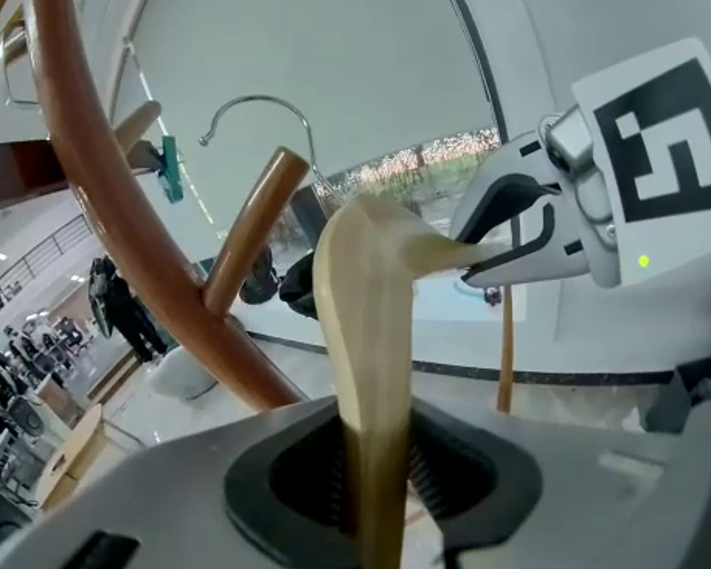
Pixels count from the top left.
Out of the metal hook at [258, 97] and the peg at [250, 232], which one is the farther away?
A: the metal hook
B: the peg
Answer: A: the metal hook
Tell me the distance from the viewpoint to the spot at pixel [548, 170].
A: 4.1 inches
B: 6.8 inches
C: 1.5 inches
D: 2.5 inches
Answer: A: 4.1 inches
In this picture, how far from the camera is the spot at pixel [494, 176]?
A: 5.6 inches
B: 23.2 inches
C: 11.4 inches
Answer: A: 5.6 inches
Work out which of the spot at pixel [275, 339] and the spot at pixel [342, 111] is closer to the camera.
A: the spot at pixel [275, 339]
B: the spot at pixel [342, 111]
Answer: B: the spot at pixel [342, 111]
